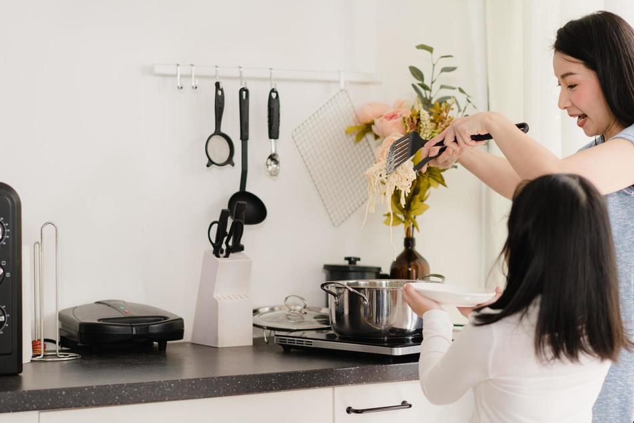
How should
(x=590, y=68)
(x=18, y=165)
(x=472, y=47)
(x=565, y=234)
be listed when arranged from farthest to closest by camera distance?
(x=472, y=47) > (x=18, y=165) > (x=590, y=68) > (x=565, y=234)

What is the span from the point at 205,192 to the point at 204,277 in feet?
0.79

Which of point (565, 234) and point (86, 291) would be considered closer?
point (565, 234)

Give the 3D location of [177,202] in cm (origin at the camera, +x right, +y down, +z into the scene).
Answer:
(-33, -2, 231)

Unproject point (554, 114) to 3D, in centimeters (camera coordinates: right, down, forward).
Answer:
(57, -23, 224)

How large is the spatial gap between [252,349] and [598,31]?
101cm

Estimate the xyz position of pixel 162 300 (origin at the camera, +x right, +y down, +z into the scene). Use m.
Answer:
(-0.37, 0.21, 2.29)

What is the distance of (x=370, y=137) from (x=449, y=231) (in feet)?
1.15

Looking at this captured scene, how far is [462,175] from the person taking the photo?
8.51 ft

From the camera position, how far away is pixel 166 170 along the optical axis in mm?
2293

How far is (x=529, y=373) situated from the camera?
1.28 m

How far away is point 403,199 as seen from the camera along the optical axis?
2354 mm

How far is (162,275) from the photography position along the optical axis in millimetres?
2288

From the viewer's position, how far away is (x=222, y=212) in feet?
7.25

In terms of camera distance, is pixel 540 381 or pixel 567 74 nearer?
pixel 540 381

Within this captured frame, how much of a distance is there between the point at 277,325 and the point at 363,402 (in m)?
0.30

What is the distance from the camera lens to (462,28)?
2.58m

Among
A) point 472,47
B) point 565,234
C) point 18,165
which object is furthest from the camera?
point 472,47

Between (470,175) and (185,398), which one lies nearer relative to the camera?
(185,398)

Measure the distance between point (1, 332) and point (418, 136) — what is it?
90cm

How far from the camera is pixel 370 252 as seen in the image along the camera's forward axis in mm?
2511

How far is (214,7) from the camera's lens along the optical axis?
2.33m

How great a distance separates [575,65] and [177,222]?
107 cm
